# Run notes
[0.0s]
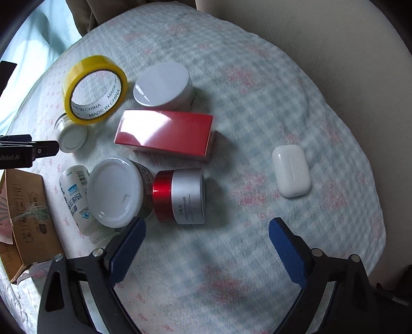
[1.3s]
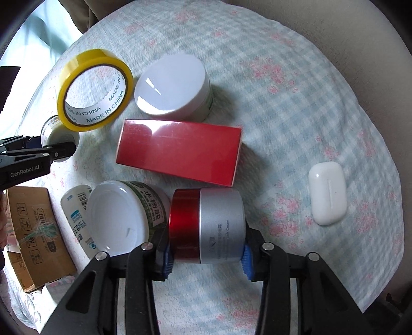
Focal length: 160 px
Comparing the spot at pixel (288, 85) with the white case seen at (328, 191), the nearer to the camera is the white case seen at (328, 191).
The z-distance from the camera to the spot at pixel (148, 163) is 110 mm.
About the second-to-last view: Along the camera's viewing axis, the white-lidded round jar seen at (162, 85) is 145 mm out.
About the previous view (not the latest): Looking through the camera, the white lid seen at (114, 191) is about 125 mm away.
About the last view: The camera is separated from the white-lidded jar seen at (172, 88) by 107 mm.
